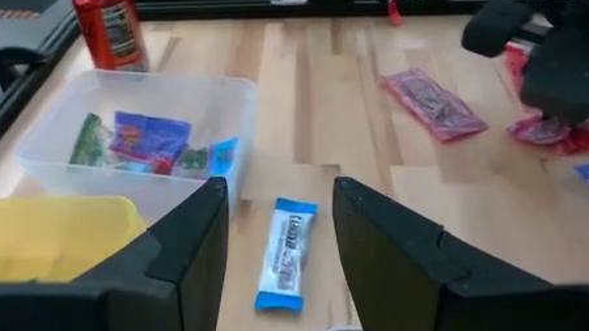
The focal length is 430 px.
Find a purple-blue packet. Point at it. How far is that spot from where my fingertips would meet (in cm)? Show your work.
Where the fingertips would meet: at (282, 194), depth ≈ 11.0 cm
Purple-blue packet: at (151, 136), depth ≈ 39.9 cm
Forward = object depth - fingertip depth = 39.9 - 11.0 = 28.9 cm
Right of the fingertips ≈ -9.7 cm
Down from the fingertips ≈ -0.4 cm
Straight-line distance = √(forward² + right² + down²) = √(28.9² + (-9.7)² + (-0.4)²) = 30.5 cm
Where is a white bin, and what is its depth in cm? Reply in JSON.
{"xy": [211, 102], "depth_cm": 41.6}
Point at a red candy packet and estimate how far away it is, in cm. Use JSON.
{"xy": [439, 109], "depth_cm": 43.4}
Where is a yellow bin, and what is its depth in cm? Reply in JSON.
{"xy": [20, 240], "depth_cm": 33.1}
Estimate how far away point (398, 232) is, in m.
0.07
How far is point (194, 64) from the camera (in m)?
0.54
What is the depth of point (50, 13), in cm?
265.2
